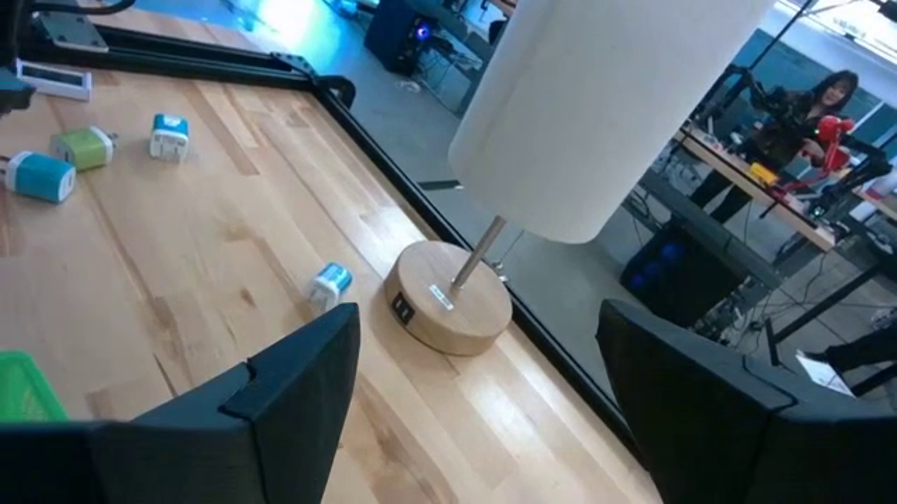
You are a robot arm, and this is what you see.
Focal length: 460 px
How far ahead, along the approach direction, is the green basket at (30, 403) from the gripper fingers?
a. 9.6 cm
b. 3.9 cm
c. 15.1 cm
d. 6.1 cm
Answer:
a
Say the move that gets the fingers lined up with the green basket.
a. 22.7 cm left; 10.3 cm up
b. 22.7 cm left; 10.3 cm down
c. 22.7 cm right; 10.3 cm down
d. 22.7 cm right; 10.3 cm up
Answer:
b
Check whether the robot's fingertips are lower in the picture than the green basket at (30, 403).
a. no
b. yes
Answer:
a
